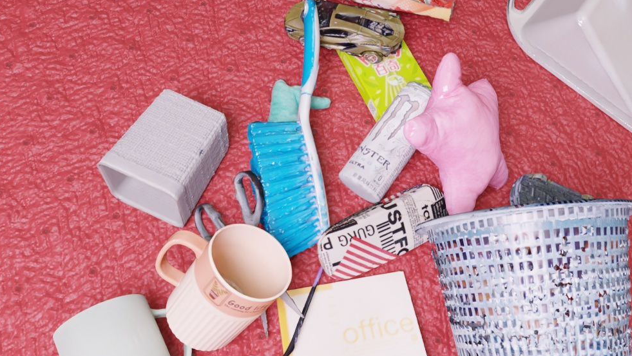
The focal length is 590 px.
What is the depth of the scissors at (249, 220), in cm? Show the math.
Edges: (196, 207), (268, 336)
True size across the view ≈ 15.5 cm
Apparent size = √((268 − 196)² + (336 − 207)²) = 148 px
Distance = focal length × true size ÷ apparent size = 590 × 15.5 ÷ 148 = 61.8 cm
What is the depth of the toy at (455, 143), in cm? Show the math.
Edges: (437, 68), (503, 185)
True size across the view ≈ 15.6 cm
Apparent size = √((503 − 437)² + (185 − 68)²) = 134 px
Distance = focal length × true size ÷ apparent size = 590 × 15.6 ÷ 134 = 68.7 cm
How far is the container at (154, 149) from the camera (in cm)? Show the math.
Edges: (194, 100), (133, 207)
True size across the view ≈ 13.5 cm
Apparent size = √((194 − 133)² + (207 − 100)²) = 123 px
Distance = focal length × true size ÷ apparent size = 590 × 13.5 ÷ 123 = 64.8 cm
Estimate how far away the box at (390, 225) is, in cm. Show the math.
Edges: (320, 262), (445, 200)
True size across the view ≈ 15.6 cm
Apparent size = √((445 − 320)² + (262 − 200)²) = 140 px
Distance = focal length × true size ÷ apparent size = 590 × 15.6 ÷ 140 = 65.7 cm
